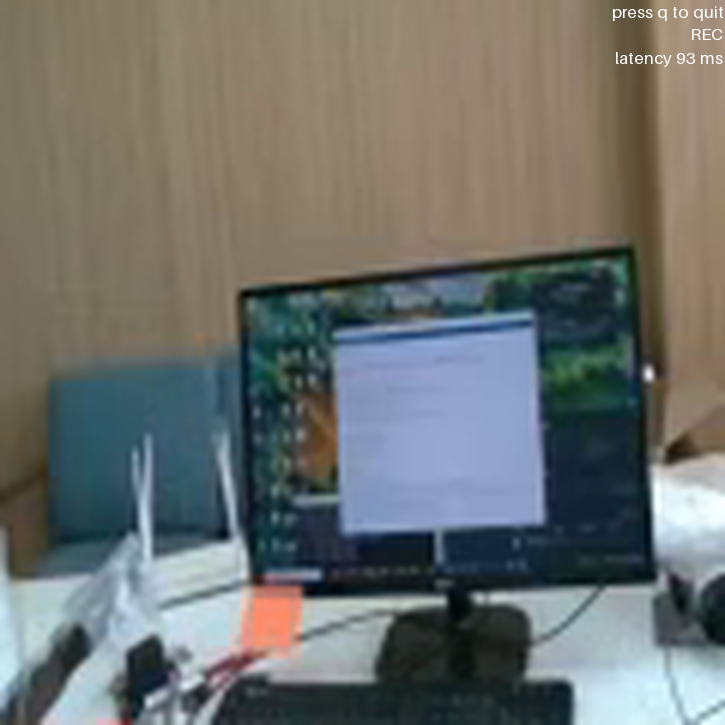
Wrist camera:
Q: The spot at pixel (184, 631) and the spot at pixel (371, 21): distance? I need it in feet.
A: 6.2 feet.
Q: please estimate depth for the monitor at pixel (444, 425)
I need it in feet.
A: 3.6 feet.
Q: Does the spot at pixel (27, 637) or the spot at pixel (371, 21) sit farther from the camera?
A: The spot at pixel (371, 21).
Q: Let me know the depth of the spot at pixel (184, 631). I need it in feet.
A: 4.4 feet.
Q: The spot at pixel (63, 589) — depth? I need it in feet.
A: 5.2 feet.
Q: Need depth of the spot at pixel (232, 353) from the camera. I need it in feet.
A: 9.1 feet.
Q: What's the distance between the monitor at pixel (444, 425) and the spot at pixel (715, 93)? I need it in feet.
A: 5.8 feet.
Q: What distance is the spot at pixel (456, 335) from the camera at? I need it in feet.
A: 3.6 feet.
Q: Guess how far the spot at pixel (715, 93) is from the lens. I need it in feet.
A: 7.9 feet.
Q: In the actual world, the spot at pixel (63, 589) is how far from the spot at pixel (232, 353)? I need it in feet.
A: 4.0 feet.
